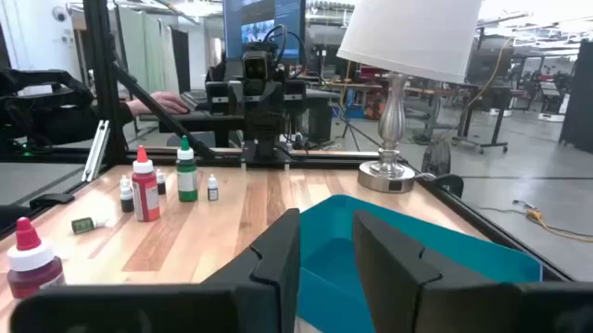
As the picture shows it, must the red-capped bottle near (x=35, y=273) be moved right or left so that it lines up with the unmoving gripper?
right

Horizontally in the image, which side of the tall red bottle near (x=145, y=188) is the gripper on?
right

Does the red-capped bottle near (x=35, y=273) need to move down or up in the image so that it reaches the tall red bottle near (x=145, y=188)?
up

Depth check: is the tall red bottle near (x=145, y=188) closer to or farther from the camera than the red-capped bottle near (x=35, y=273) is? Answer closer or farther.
farther

